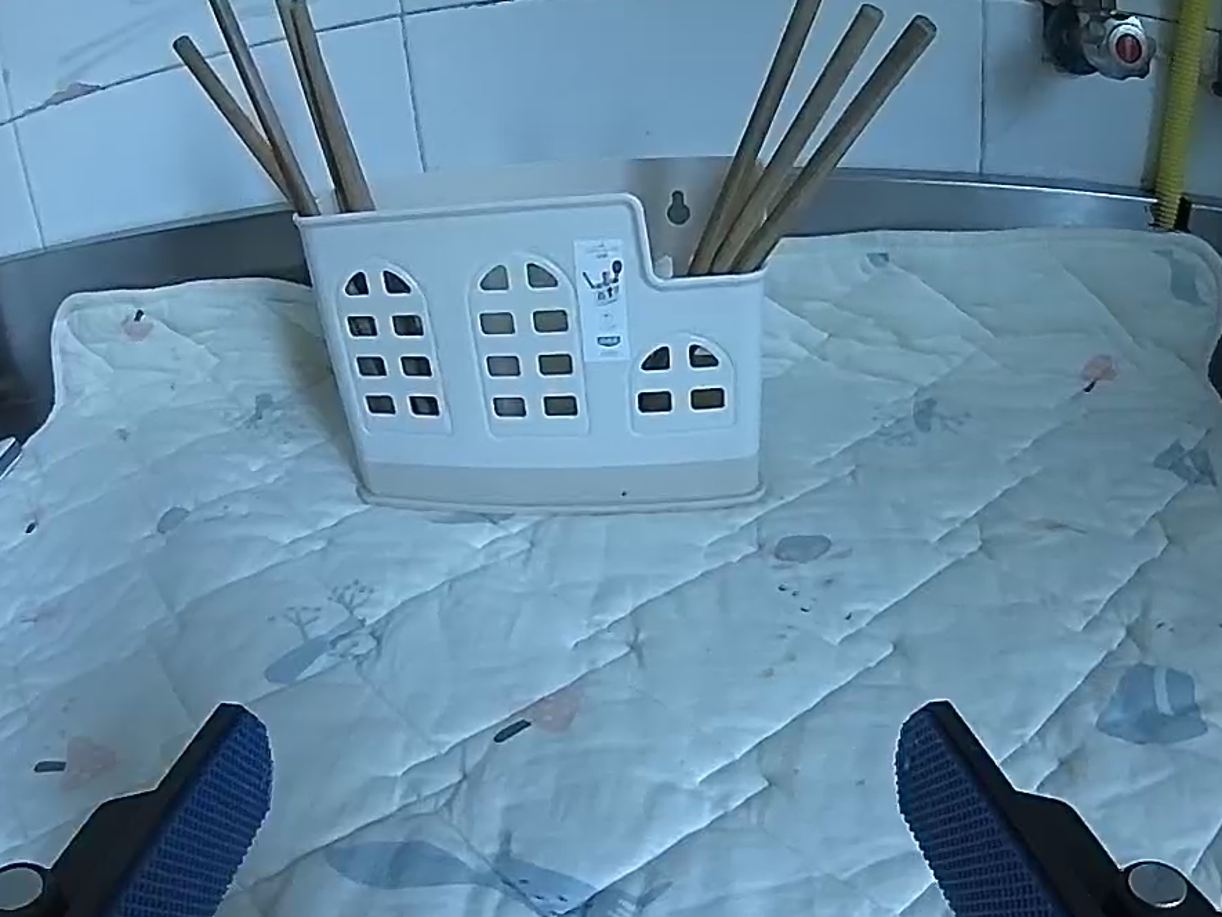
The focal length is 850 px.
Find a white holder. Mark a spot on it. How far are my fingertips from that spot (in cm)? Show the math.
Where the fingertips would meet: at (584, 717), depth ≈ 12.9 cm
White holder: at (522, 350), depth ≈ 34.4 cm
Ahead = object depth − fingertip depth = 34.4 − 12.9 = 21.5 cm
Right of the fingertips ≈ -2.3 cm
Down from the fingertips ≈ -9.1 cm
Total distance = √(ahead² + right² + down²) = √(21.5² + (-2.3)² + (-9.1)²) = 23.5 cm
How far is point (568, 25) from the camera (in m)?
0.425
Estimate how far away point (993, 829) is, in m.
0.076
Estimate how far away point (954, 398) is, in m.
0.433
